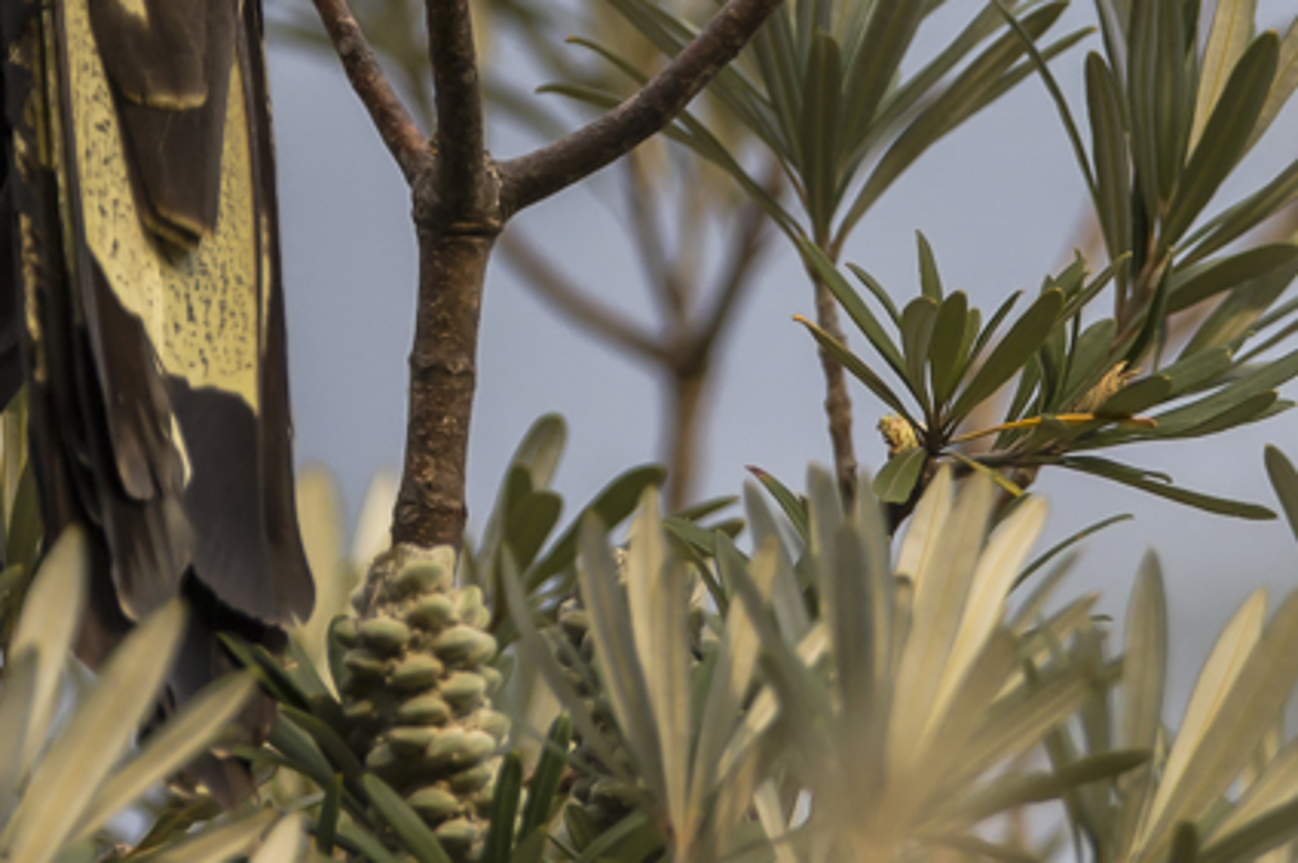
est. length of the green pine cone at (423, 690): 6.7 centimeters
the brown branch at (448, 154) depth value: 103.6 centimeters
